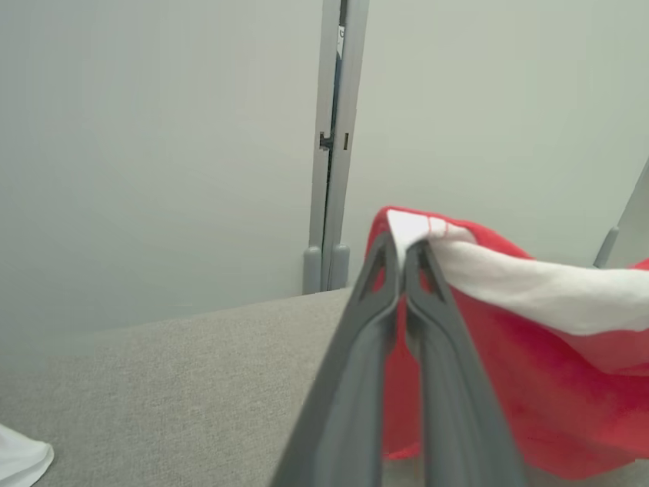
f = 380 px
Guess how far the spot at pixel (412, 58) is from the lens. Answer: Looks like 70.3 centimeters.
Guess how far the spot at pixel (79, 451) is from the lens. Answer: Looks like 32.9 centimeters.
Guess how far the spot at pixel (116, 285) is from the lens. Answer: Looks like 78.5 centimeters.
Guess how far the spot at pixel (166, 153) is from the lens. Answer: Looks like 68.3 centimeters.
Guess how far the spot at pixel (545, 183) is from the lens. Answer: Looks like 96.5 centimeters.
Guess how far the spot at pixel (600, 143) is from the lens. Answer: Looks like 94.0 centimeters.
